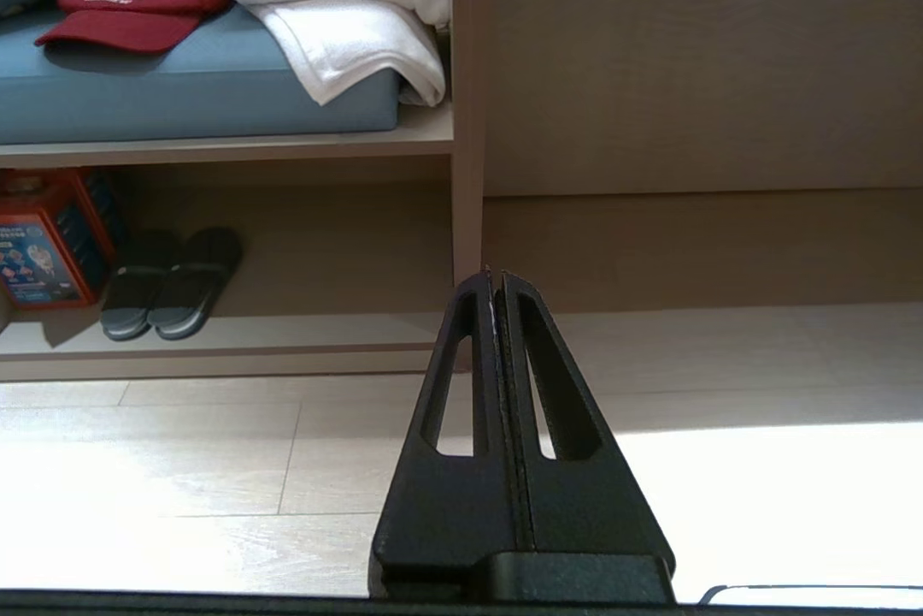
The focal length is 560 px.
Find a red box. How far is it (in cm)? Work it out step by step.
Location: (27, 229)
Opposite edges: (11, 195), (61, 306)
Size in the image = √((61 - 11)² + (306 - 195)²) = 122 px
Physical size ≈ 19.9 cm
Depth = focal length · physical size / size in the image = 560 · 19.9 / 122 = 91.3 cm
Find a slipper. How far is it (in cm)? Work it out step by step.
Location: (209, 257)
Opposite edges: (171, 268), (218, 296)
Size in the image = √((218 - 171)² + (296 - 268)²) = 55 px
Physical size ≈ 10.3 cm
Depth = focal length · physical size / size in the image = 560 · 10.3 / 55 = 104.9 cm
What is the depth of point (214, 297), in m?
0.986
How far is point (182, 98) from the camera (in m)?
0.651
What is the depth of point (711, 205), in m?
1.252
